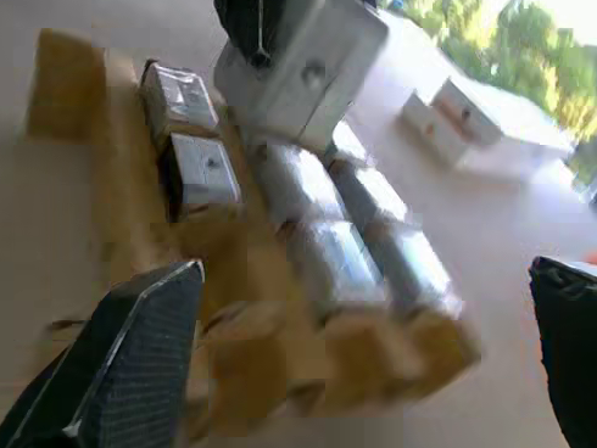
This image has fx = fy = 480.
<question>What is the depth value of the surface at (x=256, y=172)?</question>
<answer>20.5 cm.</answer>
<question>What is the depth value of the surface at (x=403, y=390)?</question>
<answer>18.0 cm.</answer>
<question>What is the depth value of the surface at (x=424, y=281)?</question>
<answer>19.4 cm.</answer>
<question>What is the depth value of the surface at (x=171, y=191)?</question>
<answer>17.7 cm.</answer>
